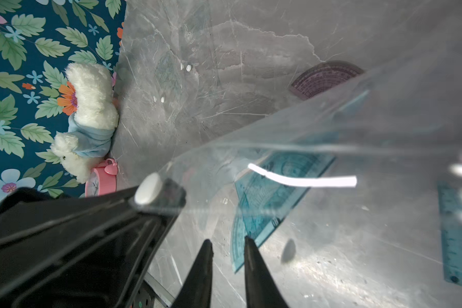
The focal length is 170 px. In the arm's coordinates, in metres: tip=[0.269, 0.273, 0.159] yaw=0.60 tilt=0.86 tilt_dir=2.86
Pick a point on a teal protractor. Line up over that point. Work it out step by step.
Teal protractor: pixel (262, 203)
Where the gripper would land: (295, 211)
Error right in the picture ≈ -0.039 m
Error up in the picture ≈ 0.006 m
Picture right, in the arm's axes = (cos(yaw), sin(yaw)) = (cos(0.60), sin(0.60)) = (0.825, 0.565)
Picture up, in the arm's axes = (-sin(yaw), cos(yaw)) = (-0.565, 0.825)
Move = error right × picture right + error up × picture up = -0.039 × (0.825, 0.565) + 0.006 × (-0.565, 0.825) = (-0.036, -0.017) m
Target = tip + move = (0.269, 0.273) + (-0.036, -0.017) = (0.233, 0.256) m
Length of the move = √((-0.036)² + (-0.017)²) = 0.040 m
Lined up before the move (within 0.02 m)? 0.040 ≥ 0.02, so no
